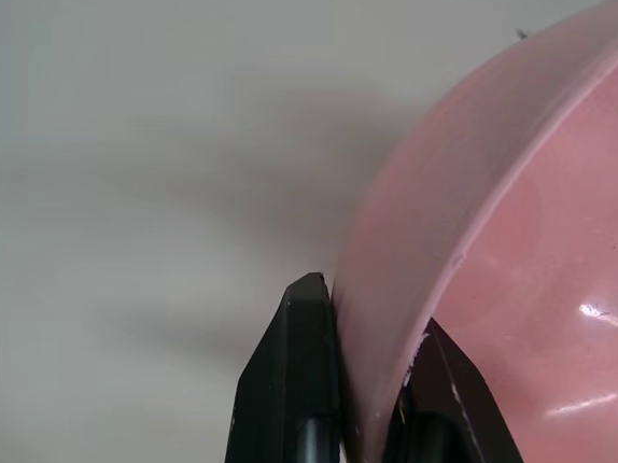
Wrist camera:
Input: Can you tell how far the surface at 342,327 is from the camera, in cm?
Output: That's 7.1 cm.
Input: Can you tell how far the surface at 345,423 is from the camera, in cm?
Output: That's 6.5 cm.
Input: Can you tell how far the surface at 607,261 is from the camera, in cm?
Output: That's 13.4 cm.
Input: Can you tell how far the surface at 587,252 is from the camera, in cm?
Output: That's 13.1 cm.
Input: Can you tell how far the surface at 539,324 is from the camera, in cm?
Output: That's 13.7 cm.
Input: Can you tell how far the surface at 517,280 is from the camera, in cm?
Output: That's 13.0 cm.
